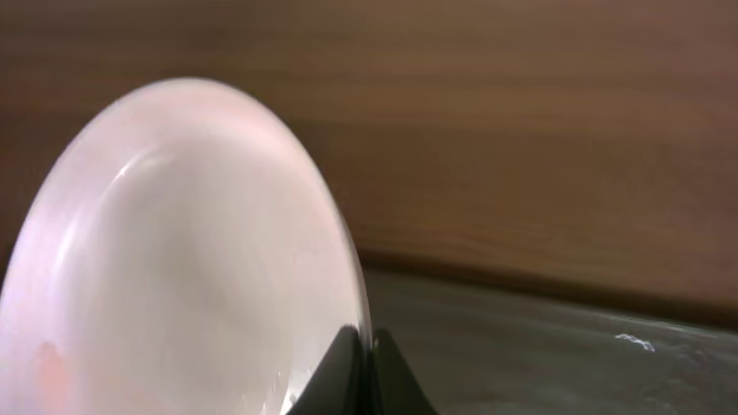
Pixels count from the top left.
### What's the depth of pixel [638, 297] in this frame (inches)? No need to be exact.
Estimated at 9 inches.

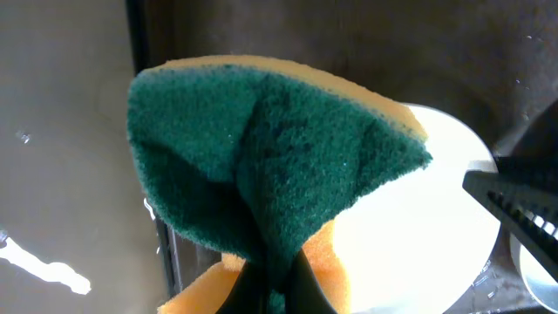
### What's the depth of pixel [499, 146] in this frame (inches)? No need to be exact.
Estimated at 8 inches.

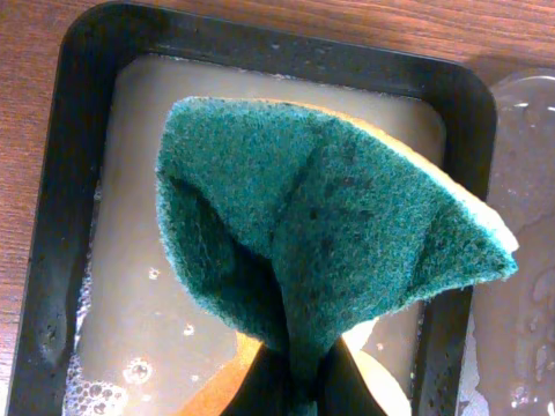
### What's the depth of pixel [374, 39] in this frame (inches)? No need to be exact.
Estimated at 8 inches.

